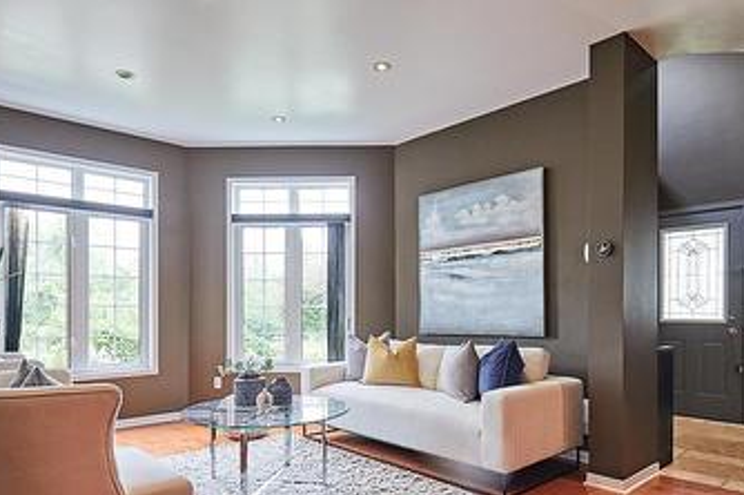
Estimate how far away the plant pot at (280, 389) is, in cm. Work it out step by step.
Edges: (280, 375), (280, 407)
Real size ≈ 20.6 cm
Apparent size = 407 − 375 = 32 px
Focal length ≈ 530 px
Depth = focal length × real size / apparent size = 530 × 20.6 / 32 = 341.2 cm
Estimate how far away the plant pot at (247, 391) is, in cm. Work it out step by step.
Edges: (247, 374), (247, 407)
Real size ≈ 21.6 cm
Apparent size = 407 − 374 = 33 px
Depth = focal length × real size / apparent size = 530 × 21.6 / 33 = 346.9 cm
